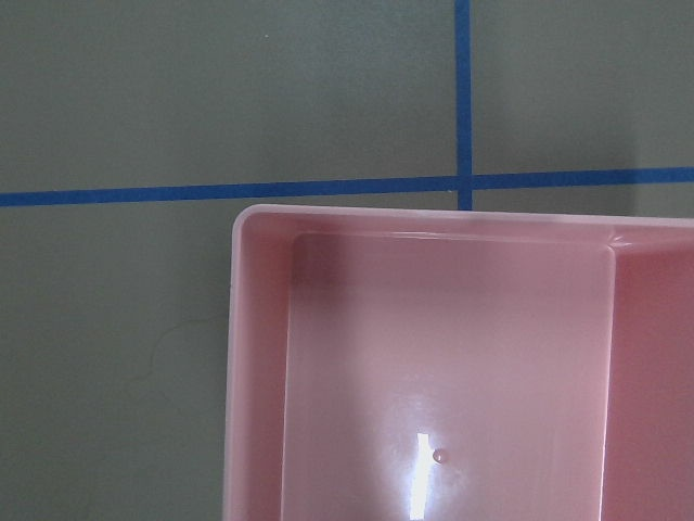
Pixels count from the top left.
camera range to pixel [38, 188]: 37.4 centimetres.
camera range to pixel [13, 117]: 37.5 centimetres.
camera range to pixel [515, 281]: 34.3 centimetres.
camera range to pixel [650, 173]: 33.6 centimetres.
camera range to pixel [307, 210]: 25.4 centimetres.
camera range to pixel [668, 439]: 27.8 centimetres.
